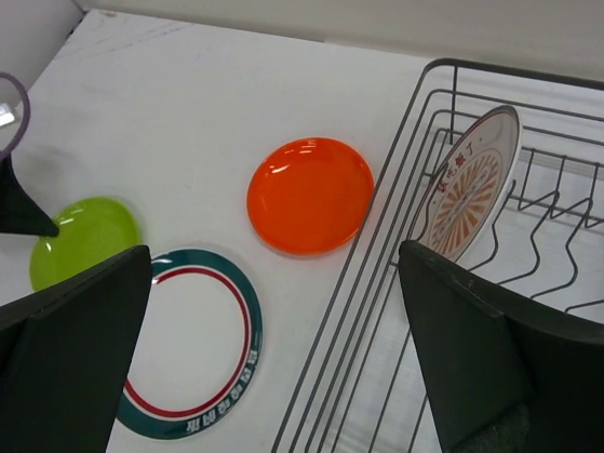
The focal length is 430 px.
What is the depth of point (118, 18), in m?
0.77
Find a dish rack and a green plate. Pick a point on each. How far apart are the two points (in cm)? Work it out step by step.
Dish rack: pixel (554, 244), depth ≈ 42.3 cm
Green plate: pixel (98, 228), depth ≈ 56.2 cm
Offset in the image plane ≈ 51.8 cm
Depth offset = 56.2 − 42.3 = 13.9 cm
Total distance = √(offset in the image plane² + depth offset²) = √(51.8² + 13.9²) = 53.6 cm
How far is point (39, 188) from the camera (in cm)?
62.8
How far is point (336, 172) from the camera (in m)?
0.51
